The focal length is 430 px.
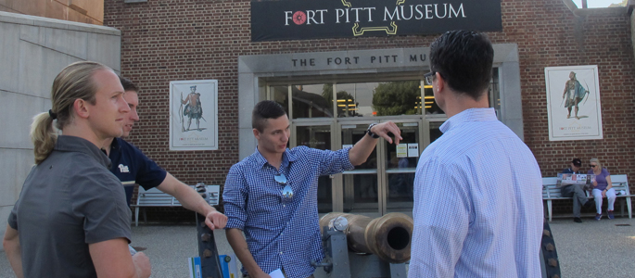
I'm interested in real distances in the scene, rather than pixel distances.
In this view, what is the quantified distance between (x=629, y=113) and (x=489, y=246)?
1132 cm

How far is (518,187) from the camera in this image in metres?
1.35

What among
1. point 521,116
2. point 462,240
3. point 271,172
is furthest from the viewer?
point 521,116

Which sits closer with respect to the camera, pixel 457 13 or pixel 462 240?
pixel 462 240

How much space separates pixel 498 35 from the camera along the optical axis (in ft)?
34.5

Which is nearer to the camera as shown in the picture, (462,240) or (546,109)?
(462,240)

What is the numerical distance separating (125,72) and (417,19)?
7.59 meters

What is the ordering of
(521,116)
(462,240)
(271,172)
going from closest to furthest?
1. (462,240)
2. (271,172)
3. (521,116)

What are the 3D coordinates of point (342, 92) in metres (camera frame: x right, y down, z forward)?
(0.66, -1.23, 11.29)

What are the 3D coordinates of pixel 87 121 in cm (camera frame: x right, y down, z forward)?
(-83, -6, 156)

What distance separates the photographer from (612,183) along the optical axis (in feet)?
32.9

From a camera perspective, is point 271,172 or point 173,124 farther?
point 173,124

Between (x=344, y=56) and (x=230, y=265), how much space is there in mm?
8539

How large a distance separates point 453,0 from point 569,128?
411 centimetres

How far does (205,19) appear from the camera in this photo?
36.3 ft

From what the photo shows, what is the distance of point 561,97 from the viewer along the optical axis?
1027 centimetres

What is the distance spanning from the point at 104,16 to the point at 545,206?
12.1 m

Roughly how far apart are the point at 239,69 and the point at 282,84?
49.1 inches

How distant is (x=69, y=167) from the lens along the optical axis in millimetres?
1400

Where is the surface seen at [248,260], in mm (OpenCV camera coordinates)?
(-388, 689, 2432)

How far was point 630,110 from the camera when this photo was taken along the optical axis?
10.2 metres

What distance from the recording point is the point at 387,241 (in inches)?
105

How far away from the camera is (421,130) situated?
10953 millimetres
